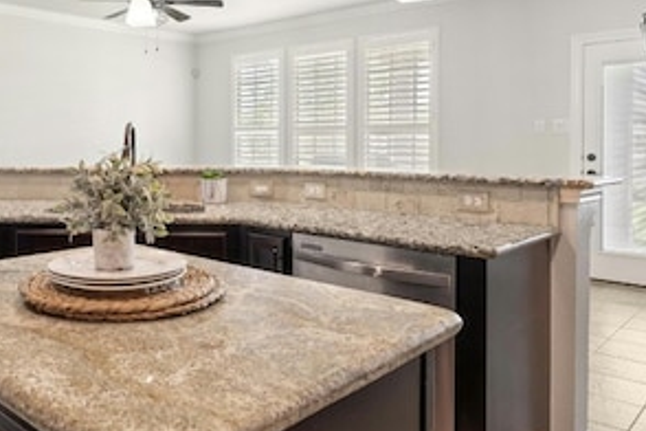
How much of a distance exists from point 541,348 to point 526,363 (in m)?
0.14

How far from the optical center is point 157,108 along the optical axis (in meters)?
7.95

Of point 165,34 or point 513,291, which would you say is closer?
point 513,291

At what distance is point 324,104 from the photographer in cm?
730

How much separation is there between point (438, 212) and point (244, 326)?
5.64ft

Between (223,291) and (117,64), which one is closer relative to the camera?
(223,291)

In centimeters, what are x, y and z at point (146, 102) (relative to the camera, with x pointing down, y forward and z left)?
(-155, 779, 242)

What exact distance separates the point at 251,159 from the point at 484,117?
3.14 m

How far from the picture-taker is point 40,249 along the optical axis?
2.50 meters

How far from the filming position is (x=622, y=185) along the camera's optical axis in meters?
5.63

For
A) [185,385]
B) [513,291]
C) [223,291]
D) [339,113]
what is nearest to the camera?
[185,385]

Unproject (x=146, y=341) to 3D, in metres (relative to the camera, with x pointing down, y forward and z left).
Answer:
(0.23, 1.10, 0.33)

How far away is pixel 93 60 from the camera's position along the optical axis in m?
7.03

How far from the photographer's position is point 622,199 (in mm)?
5633

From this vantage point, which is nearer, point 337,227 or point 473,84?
point 337,227

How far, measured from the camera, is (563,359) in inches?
99.6

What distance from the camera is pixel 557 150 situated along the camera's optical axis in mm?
5888

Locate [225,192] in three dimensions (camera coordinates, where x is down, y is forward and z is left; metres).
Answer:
(-0.13, 3.19, 0.54)

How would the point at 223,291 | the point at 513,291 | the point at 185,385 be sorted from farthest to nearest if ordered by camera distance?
the point at 513,291, the point at 223,291, the point at 185,385

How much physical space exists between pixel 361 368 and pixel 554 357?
166 centimetres

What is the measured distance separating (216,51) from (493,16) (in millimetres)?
3764

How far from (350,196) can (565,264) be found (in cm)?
97

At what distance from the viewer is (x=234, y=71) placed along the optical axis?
8.05 meters
